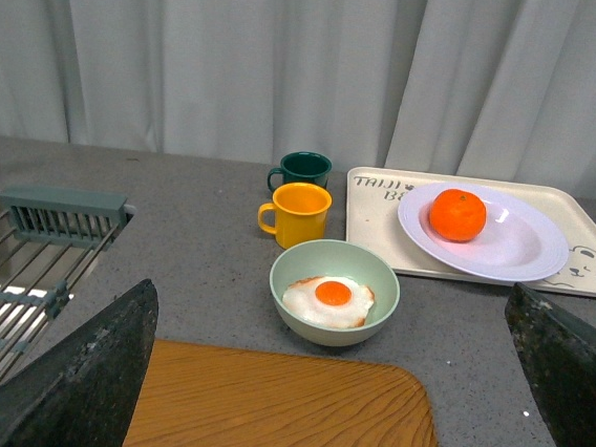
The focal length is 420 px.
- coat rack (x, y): not in frame
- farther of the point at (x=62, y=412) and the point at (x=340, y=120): the point at (x=340, y=120)
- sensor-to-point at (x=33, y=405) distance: 6.1 cm
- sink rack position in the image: (x=19, y=276)
